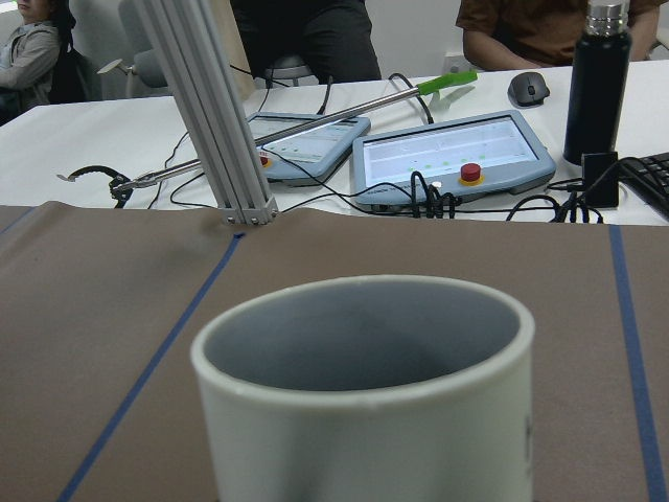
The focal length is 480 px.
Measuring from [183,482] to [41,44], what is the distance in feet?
8.28

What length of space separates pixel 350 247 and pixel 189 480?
0.898 ft

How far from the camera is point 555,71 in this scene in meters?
1.02

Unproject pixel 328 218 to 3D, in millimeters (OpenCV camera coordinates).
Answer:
(-7, -37, 578)

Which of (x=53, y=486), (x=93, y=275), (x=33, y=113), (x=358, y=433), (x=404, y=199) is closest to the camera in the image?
(x=358, y=433)

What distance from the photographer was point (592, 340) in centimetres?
38.0

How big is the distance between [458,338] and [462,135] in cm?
74.6

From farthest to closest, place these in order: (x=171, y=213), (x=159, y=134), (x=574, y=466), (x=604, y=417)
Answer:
1. (x=159, y=134)
2. (x=171, y=213)
3. (x=604, y=417)
4. (x=574, y=466)

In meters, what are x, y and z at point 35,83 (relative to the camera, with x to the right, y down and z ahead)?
(-1.408, -0.780, 2.256)

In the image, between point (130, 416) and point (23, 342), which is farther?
point (23, 342)

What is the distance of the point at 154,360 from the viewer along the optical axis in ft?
1.48

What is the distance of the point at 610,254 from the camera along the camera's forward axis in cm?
44.7

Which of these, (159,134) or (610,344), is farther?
(159,134)

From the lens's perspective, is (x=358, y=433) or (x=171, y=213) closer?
(x=358, y=433)

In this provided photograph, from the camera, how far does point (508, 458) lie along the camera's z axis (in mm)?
103

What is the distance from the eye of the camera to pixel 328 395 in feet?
0.29

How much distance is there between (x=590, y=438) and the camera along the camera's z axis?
0.32 m

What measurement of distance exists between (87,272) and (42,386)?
0.17 metres

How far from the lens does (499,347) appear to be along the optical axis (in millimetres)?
126

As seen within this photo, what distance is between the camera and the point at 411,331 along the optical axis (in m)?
0.14

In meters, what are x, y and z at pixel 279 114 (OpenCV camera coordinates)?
(-0.120, -0.293, 1.050)

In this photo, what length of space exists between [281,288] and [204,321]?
0.08 metres

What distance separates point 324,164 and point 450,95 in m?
0.37
